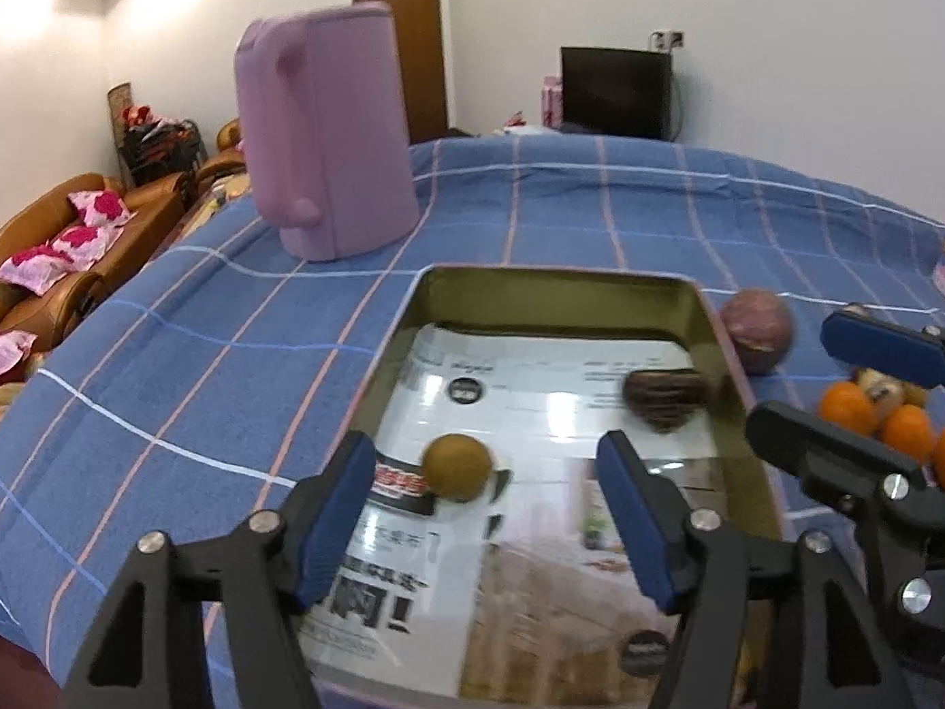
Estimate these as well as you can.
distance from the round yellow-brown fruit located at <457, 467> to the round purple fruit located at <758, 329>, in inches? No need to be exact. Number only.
7
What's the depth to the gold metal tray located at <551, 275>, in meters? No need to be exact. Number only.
0.22
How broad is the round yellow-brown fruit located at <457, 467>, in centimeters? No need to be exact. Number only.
3
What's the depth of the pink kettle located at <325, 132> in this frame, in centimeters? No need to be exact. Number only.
28
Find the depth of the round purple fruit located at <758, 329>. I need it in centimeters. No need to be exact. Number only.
19
